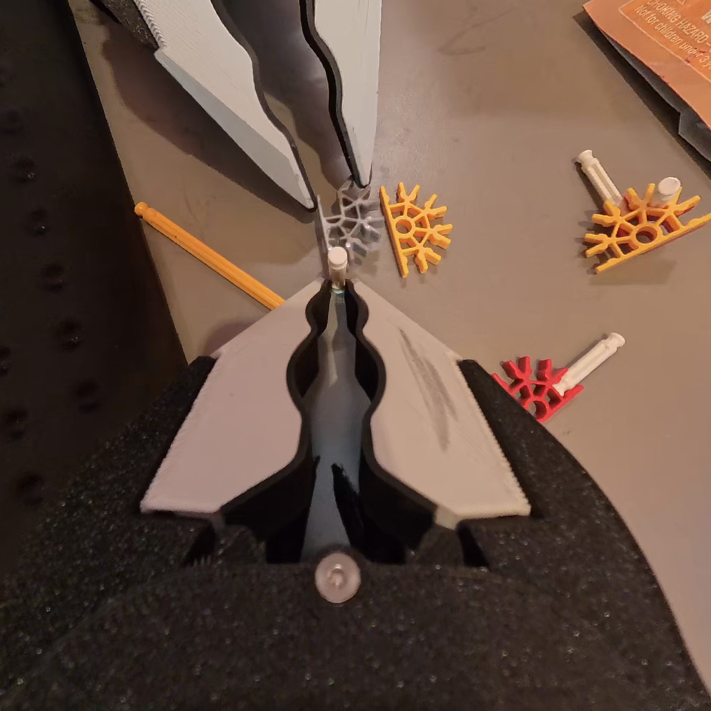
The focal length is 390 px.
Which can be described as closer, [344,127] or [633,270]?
[344,127]

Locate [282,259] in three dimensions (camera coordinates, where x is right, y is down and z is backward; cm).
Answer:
(-3.0, -4.0, -15.4)

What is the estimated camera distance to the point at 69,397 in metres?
0.125

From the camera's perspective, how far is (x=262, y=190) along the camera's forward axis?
0.157 metres

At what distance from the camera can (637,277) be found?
15.8cm

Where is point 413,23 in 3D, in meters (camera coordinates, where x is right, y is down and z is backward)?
(0.026, -0.154, -0.169)

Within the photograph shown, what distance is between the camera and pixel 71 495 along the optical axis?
0.214ft

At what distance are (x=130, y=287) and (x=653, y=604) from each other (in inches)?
6.20

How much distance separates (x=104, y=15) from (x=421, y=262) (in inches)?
7.30

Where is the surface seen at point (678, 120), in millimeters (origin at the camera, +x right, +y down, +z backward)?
(139, -103, -168)

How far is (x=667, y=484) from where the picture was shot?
0.149 meters

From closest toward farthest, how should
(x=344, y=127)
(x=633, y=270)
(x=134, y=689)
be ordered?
1. (x=134, y=689)
2. (x=344, y=127)
3. (x=633, y=270)

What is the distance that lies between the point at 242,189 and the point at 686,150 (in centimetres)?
18.9

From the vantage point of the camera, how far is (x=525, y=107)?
0.545ft

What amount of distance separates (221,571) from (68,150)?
0.164 meters

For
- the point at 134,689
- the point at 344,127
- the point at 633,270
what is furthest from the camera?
the point at 633,270

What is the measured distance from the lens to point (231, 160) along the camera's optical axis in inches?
6.22

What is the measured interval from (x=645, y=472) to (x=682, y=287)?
7.4 centimetres

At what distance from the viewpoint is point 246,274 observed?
0.148m

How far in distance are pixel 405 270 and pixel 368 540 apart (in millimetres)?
99

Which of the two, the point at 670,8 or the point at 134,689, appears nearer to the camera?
the point at 134,689

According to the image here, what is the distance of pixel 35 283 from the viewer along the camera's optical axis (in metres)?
0.129
